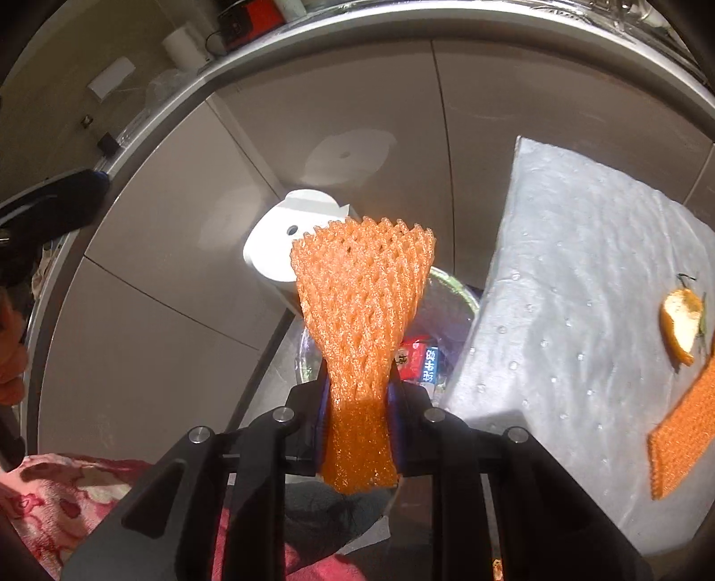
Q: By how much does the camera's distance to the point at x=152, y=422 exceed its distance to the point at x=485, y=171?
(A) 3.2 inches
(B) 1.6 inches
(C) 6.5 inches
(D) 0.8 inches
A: C
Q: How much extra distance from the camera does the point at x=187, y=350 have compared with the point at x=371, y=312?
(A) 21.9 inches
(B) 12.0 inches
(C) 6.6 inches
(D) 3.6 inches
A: A
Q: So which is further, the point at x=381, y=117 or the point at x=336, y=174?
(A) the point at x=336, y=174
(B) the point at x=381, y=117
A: A
